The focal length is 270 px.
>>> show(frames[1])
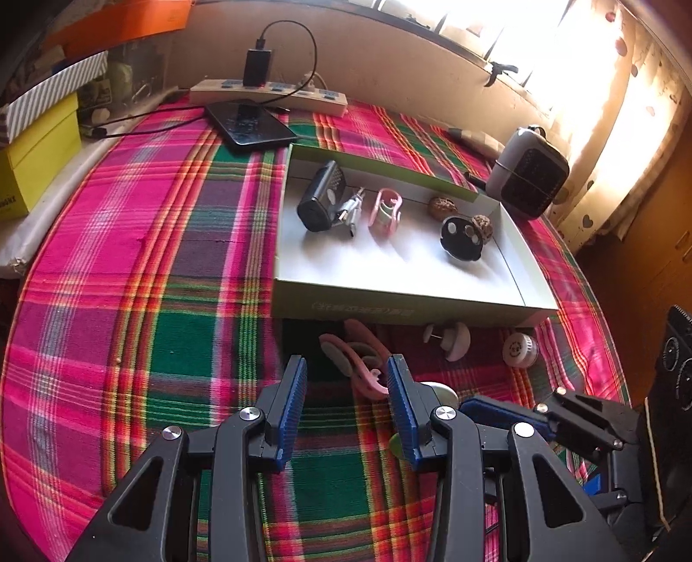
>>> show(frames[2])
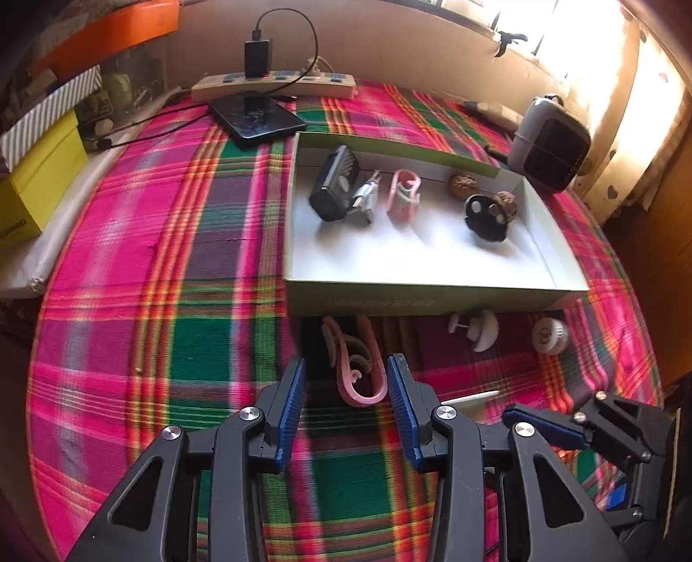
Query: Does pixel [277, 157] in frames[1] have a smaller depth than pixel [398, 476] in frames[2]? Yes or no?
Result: No.
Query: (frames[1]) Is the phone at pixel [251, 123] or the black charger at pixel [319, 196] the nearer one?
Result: The black charger.
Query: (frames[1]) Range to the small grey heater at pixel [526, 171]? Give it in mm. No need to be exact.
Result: 292 mm.
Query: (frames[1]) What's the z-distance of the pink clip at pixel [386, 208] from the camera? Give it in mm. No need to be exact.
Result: 218 mm.
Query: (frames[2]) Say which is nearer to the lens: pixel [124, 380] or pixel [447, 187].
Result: Pixel [124, 380].
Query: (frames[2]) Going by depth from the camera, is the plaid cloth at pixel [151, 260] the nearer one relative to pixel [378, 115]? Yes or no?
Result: Yes.
